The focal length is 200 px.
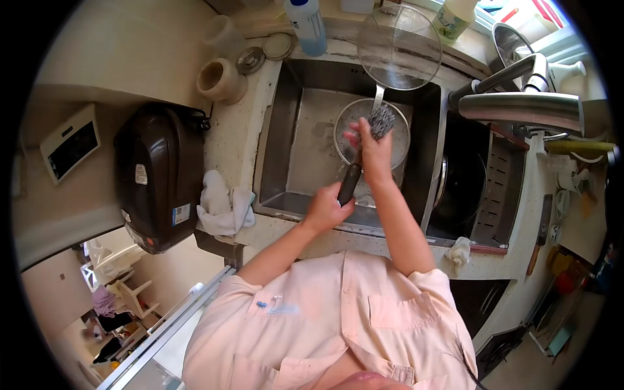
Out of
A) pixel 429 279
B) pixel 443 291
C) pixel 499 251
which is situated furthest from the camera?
pixel 499 251

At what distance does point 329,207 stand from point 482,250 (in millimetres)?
486

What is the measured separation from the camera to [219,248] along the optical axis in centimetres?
74.3

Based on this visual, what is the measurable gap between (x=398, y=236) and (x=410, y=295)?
10.4cm

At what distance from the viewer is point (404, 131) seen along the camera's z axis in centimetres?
53.5

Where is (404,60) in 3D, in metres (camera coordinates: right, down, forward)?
(0.218, -0.339, 0.367)

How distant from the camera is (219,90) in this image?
0.349 meters

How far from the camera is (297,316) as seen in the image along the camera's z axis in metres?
0.231

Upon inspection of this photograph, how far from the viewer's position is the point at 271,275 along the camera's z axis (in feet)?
1.156

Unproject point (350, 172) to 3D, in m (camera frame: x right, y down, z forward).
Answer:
(0.063, -0.049, 0.356)

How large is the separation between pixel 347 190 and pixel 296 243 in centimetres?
13.7

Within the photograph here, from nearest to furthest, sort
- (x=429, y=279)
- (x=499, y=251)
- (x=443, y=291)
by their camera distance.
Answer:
1. (x=443, y=291)
2. (x=429, y=279)
3. (x=499, y=251)

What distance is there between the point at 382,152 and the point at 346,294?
23.5 centimetres

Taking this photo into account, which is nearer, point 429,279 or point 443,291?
point 443,291

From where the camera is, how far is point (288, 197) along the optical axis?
70.4 centimetres

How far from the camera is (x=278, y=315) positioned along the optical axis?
0.232 m

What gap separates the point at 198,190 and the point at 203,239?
14.15 inches

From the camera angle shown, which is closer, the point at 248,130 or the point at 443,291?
the point at 443,291

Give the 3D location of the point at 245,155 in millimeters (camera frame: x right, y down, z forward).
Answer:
(-174, -107, 467)

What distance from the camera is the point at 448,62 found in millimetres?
321

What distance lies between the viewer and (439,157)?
0.405 meters

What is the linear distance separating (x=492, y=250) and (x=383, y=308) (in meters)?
0.480
